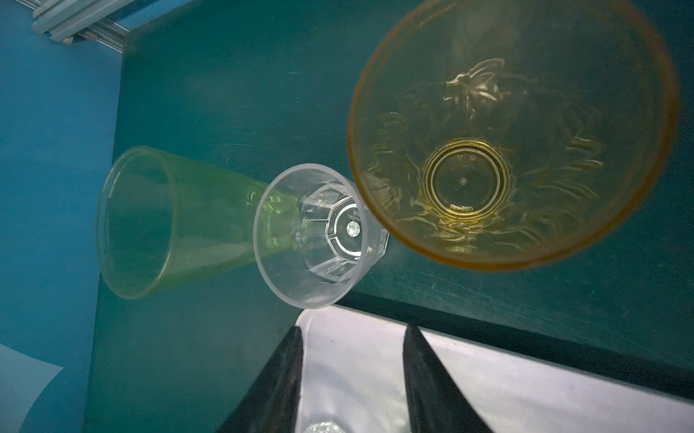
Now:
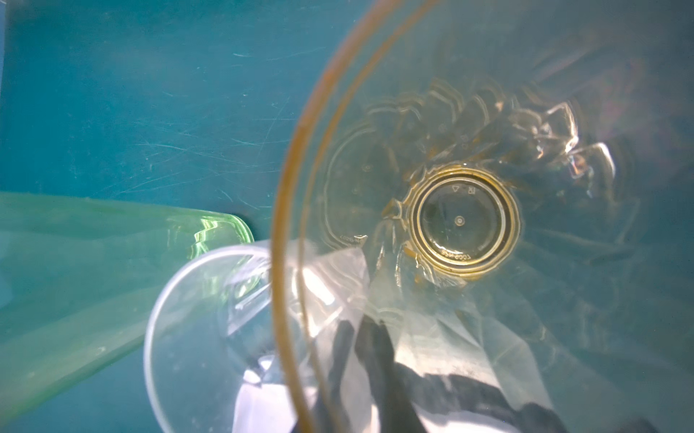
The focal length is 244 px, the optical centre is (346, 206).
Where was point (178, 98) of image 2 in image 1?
[247, 108]
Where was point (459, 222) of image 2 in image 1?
[463, 182]
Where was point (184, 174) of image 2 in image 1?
[251, 164]
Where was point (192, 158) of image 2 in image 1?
[257, 151]
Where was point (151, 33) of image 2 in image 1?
[226, 62]
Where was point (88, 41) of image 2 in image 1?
[180, 73]
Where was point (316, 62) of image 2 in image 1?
[351, 73]
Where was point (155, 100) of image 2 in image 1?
[230, 111]
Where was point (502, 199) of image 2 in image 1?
[497, 163]
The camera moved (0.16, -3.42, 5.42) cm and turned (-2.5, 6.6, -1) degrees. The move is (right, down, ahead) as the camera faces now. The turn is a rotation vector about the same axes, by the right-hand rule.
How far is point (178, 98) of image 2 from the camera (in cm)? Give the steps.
Match in image 1: (247, 108)
Lens distortion: small, but non-square pixels can throw off triangulation
Depth by eye ~ 22.2 cm
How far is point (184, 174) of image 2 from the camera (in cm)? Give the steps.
Match in image 1: (251, 164)
Lens distortion: small
Without the rotation = (251, 164) rotated by (2.5, -6.6, 1) degrees = (217, 148)
Disparity in x = 217 - 184 = 33 px
Pixels from centre = 217 - 346 = -129 px
Depth = (focal length * move right - pixels from centre * move ahead) / disparity = (244 * 0.16 - (-129) * 5.42) / 33 = (39.04 - (-699.18)) / 33 = 738.22 / 33 = 22.4 cm
